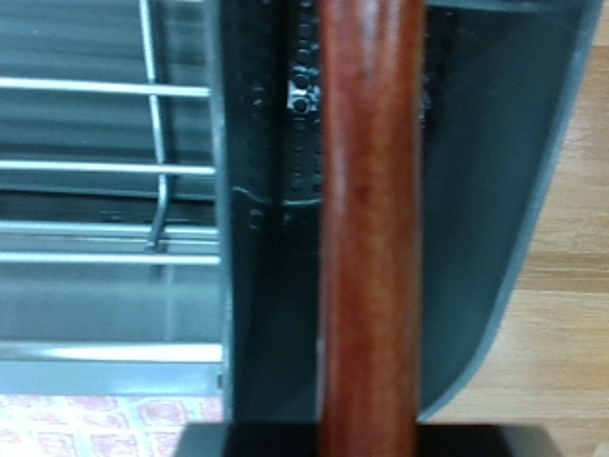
What's the distance from my viewpoint to the spot at <25, 98> in inches? Roughly is fine.
around 8 inches
I need to know if the spot at <166, 18> is closer than 14 inches to the camera.
yep
Please report the distance between the lens and the spot at <10, 417>. (in inches) Roughly is fine.
around 8 inches
How far off is the spot at <2, 421> from whoever took this picture in inches? Roughly is fine.
around 8 inches
Which is farther away in this picture, the spot at <56, 313> or the spot at <261, 136>?
the spot at <56, 313>
is the spot at <65, 172> closer than 6.9 inches to the camera
nope
need distance the spot at <166, 18> to the spot at <261, 136>
(in inches) Roughly is fine.
around 3 inches
